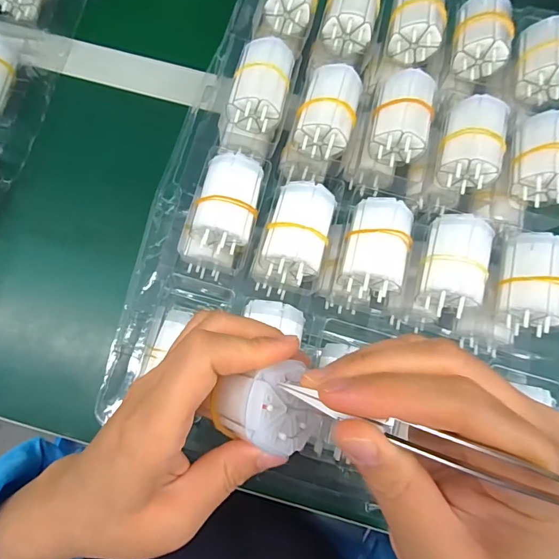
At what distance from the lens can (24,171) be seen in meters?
0.306

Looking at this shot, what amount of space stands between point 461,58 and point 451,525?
0.332m

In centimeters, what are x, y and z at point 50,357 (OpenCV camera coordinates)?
(-17.4, 5.8, 27.5)

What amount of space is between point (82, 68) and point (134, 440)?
35.0 cm

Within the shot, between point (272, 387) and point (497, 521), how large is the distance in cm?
8.3

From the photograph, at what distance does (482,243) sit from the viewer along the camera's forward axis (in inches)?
11.16

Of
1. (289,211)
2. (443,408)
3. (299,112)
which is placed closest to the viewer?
(443,408)

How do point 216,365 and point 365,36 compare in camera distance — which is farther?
point 365,36

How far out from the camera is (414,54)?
0.342 meters

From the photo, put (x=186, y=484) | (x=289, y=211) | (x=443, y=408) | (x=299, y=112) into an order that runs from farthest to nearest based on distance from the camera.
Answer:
(x=299, y=112) > (x=289, y=211) > (x=186, y=484) > (x=443, y=408)

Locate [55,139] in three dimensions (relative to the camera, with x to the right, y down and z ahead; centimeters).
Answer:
(-19.8, -12.3, 32.3)

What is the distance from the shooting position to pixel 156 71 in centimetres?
36.3

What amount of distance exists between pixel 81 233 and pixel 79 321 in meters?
0.075

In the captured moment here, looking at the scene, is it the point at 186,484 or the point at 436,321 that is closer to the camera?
the point at 186,484

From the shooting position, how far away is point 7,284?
0.293 m

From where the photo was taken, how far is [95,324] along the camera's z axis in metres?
0.295

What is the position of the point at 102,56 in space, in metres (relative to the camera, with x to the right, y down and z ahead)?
(-0.169, -0.210, 0.354)

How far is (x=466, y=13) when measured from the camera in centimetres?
34.9

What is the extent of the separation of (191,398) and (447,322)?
8.87 inches

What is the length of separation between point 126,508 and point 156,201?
7.78 inches

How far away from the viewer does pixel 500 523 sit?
0.142 m

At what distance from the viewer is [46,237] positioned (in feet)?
0.993
